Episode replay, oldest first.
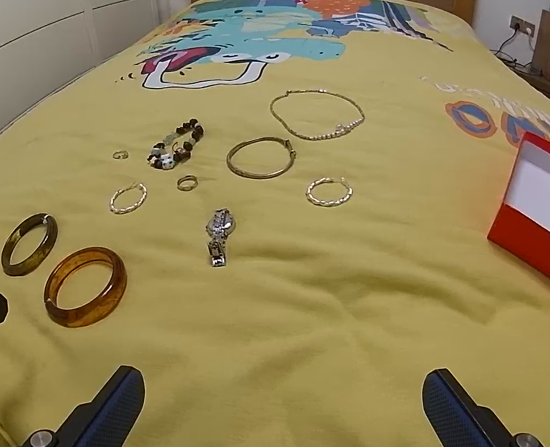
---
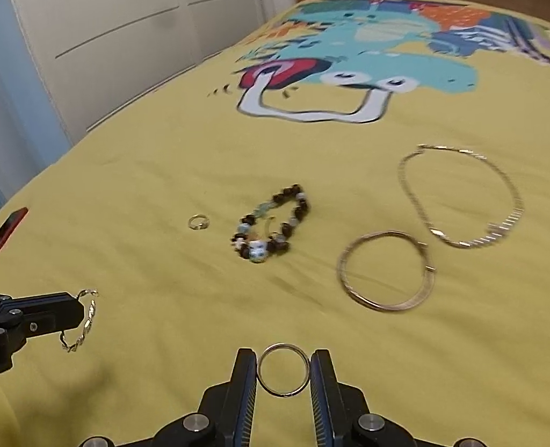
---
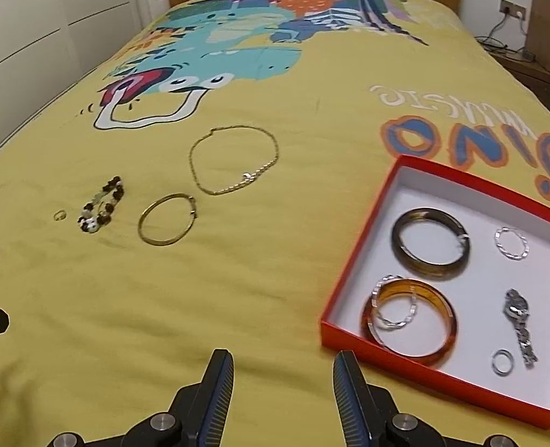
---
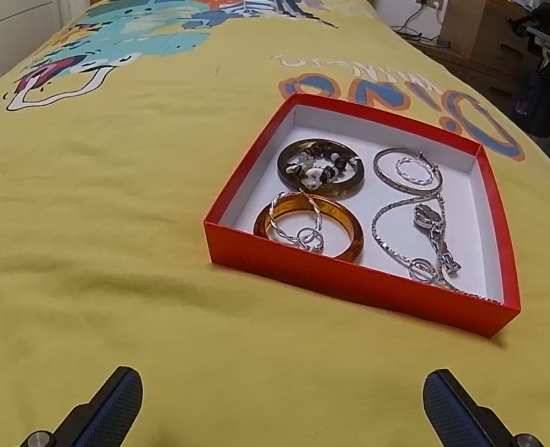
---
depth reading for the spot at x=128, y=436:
12 cm
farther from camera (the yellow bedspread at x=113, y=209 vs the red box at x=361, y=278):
The yellow bedspread
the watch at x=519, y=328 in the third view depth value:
21 cm
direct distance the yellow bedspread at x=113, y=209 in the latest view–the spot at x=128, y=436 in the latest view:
18 cm
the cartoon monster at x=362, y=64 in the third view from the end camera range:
58 cm
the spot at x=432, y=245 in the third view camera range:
27 cm
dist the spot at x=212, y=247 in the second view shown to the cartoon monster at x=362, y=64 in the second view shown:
50 cm
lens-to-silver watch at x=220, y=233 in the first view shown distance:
25 cm
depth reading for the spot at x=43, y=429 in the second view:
18 cm
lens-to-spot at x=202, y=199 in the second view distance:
33 cm
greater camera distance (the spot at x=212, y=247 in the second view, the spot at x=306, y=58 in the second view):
The spot at x=306, y=58 in the second view
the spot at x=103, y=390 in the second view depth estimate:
20 cm
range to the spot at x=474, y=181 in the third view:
29 cm
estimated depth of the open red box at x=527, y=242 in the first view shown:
21 cm
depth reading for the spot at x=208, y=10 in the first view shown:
129 cm
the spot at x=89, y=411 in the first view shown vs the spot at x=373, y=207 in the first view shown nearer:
The spot at x=89, y=411 in the first view shown
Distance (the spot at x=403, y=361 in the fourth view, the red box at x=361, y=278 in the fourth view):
5 cm
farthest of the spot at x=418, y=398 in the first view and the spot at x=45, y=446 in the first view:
The spot at x=418, y=398 in the first view
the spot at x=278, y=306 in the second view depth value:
22 cm
